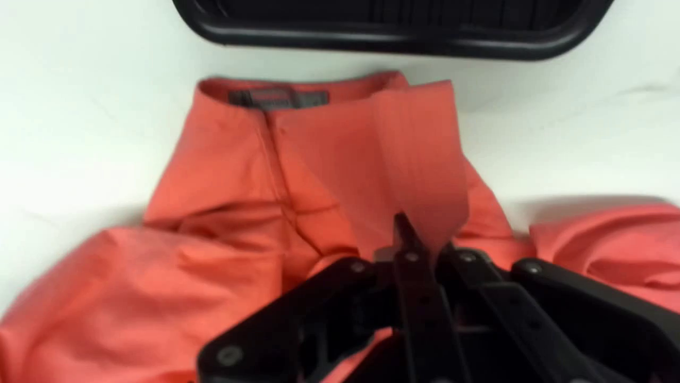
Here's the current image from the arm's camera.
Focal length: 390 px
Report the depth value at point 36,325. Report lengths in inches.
9.4 in
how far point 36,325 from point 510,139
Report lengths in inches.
12.4 in
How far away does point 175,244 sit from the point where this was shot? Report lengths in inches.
9.3 in
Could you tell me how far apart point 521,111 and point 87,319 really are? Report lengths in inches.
11.8 in
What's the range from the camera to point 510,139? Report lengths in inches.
9.6 in
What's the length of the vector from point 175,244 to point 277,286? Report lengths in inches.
2.6 in
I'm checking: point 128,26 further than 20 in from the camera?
no
